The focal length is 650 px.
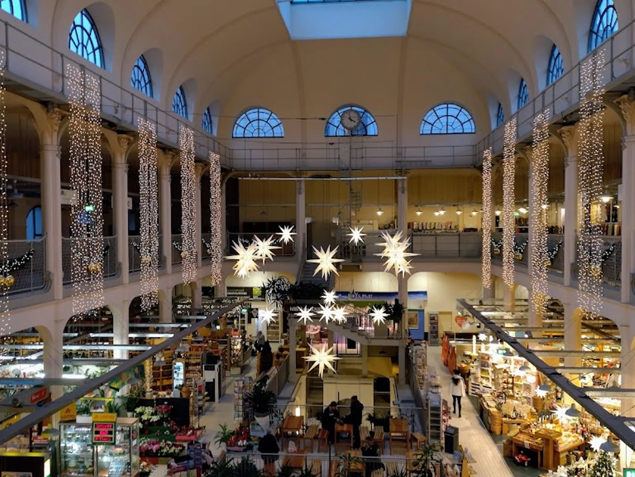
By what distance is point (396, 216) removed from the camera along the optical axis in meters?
27.4

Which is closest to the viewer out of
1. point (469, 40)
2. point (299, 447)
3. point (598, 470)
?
point (598, 470)

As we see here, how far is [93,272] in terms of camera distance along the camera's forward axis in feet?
45.2

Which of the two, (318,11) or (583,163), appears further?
(318,11)

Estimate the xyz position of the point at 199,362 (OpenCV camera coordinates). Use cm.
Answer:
(-345, 360, 1884)

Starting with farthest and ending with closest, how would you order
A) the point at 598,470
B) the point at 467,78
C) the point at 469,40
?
1. the point at 467,78
2. the point at 469,40
3. the point at 598,470

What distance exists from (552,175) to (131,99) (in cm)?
1497

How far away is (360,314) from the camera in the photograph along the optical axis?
63.7 ft

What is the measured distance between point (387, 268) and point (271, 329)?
48.7ft

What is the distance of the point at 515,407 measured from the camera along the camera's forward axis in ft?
50.8

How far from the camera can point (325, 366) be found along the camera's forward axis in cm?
2077

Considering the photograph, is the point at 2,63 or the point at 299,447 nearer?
the point at 2,63

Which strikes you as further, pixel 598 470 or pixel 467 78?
pixel 467 78

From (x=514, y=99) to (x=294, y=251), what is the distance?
395 inches

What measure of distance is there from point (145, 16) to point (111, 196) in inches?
377

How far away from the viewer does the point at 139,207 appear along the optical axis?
867 inches

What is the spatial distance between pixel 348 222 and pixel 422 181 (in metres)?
5.07

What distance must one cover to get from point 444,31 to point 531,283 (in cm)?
941

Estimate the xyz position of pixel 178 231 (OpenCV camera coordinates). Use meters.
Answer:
(-5.82, -0.27, 27.15)

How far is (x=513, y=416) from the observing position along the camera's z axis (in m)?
15.4

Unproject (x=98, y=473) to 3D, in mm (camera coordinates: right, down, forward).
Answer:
(-3990, 4267, 11772)

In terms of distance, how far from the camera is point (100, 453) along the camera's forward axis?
465 inches

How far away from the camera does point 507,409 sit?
15.5m
